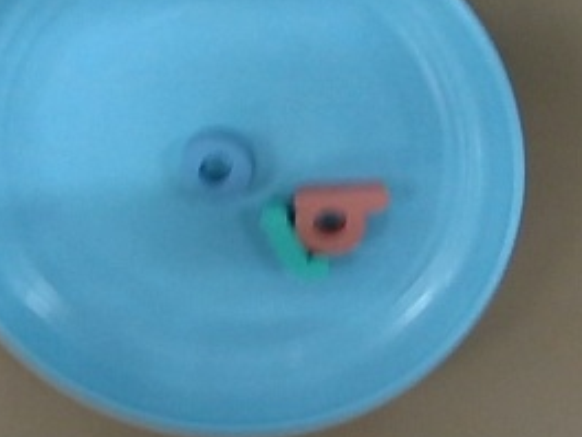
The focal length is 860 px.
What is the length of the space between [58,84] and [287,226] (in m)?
0.091

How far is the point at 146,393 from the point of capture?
0.319 meters

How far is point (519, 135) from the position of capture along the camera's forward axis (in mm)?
268

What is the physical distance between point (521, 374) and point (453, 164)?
9.8cm

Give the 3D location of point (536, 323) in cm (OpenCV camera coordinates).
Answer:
(9.0, 3.8, 32.7)

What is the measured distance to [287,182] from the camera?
295mm

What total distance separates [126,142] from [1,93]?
4.5cm

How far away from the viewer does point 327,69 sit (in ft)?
0.914

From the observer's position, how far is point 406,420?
34.7 cm

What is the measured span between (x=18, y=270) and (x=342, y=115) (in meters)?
0.127

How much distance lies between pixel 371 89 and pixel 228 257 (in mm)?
79

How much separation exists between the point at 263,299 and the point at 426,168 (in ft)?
0.248

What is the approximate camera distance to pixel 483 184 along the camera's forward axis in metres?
0.283

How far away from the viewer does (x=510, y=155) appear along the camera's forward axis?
273 mm

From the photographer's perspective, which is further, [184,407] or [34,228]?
[184,407]

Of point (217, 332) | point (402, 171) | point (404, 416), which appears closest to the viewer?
point (402, 171)

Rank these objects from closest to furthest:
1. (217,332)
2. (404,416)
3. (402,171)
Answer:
(402,171) → (217,332) → (404,416)

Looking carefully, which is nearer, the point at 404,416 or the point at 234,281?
the point at 234,281

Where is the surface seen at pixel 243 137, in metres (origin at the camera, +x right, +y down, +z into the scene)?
(-0.016, -0.027, 0.289)

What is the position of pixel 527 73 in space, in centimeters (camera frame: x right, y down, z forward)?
(7.6, -4.7, 28.6)

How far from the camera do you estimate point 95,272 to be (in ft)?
1.011

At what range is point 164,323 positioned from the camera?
0.317 m
